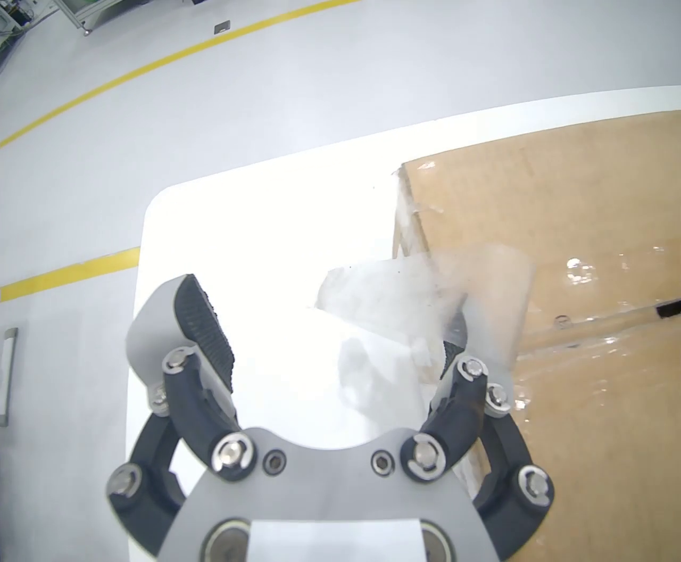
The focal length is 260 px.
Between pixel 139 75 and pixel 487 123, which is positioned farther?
pixel 139 75

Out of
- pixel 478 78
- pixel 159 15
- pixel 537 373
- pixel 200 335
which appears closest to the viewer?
pixel 200 335

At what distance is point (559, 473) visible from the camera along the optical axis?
0.105 m

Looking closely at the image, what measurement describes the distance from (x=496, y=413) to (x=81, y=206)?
1.941 metres

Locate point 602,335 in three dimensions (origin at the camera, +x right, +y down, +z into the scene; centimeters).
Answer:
(13.3, 2.6, 11.6)

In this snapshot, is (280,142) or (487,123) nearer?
(487,123)

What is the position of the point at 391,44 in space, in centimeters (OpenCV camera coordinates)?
(30.6, -123.2, 124.4)

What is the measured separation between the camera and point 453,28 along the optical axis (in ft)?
3.981

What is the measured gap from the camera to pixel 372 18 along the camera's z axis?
1.322 metres

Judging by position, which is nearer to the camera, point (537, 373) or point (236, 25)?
point (537, 373)

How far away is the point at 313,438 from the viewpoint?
0.273 metres

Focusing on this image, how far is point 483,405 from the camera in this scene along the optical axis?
0.250ft

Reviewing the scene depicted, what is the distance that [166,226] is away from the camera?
0.393 metres

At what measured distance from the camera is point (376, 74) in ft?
3.955

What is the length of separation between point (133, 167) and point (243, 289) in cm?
150.7

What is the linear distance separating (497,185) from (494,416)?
0.429ft

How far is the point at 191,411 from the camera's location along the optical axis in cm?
7.0

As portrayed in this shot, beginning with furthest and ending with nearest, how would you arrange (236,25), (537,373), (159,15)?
(159,15)
(236,25)
(537,373)

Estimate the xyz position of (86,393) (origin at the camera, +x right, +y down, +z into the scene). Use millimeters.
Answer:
(-1039, 465, 1002)

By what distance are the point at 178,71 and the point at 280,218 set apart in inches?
73.65

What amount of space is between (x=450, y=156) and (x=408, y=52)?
5.041 ft

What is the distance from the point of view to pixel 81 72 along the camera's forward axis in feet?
5.618

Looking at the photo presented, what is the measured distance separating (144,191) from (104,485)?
1.301m
